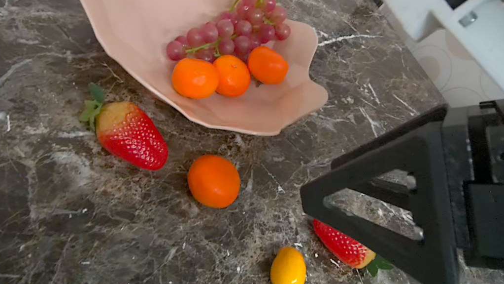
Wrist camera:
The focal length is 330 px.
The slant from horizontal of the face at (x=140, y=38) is 20 deg.
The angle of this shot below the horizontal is 44 deg.
